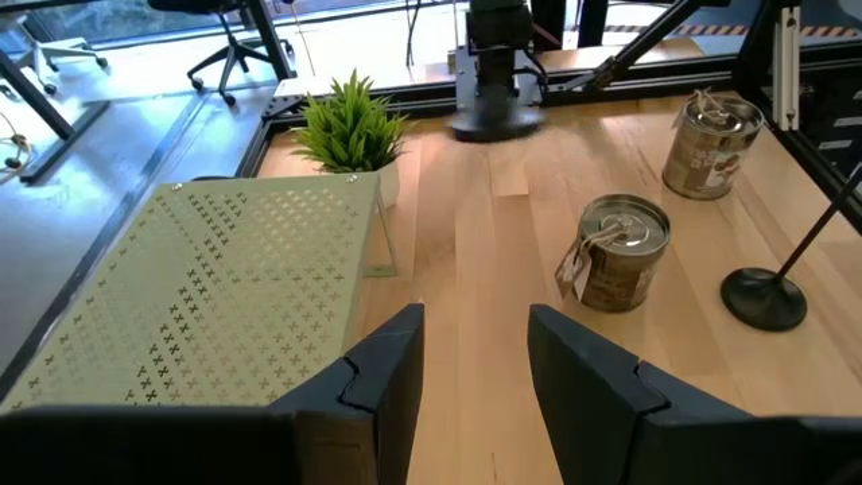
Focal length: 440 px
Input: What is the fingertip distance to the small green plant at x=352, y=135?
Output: 0.391 m
